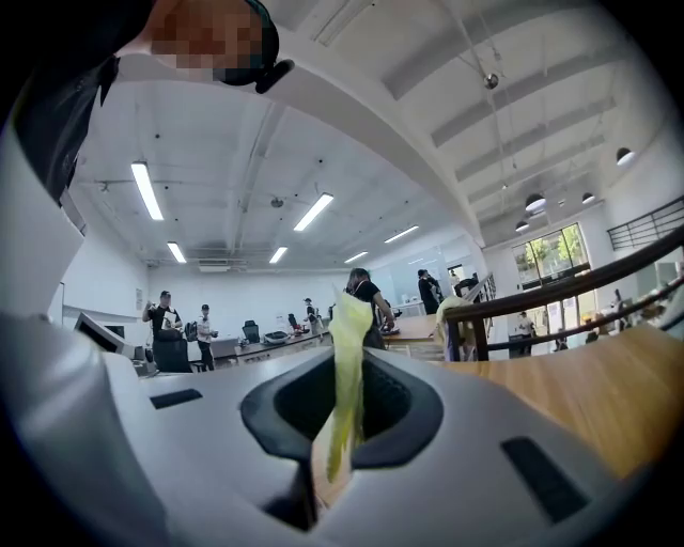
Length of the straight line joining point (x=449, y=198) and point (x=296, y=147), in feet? 7.6 ft
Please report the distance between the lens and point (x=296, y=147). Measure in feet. 6.9 ft
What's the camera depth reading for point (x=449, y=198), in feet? 5.7 ft
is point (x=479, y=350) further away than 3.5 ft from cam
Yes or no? no
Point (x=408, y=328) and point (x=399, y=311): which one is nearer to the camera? point (x=408, y=328)
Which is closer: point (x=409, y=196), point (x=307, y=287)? point (x=409, y=196)
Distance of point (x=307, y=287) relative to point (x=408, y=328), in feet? 14.9 ft
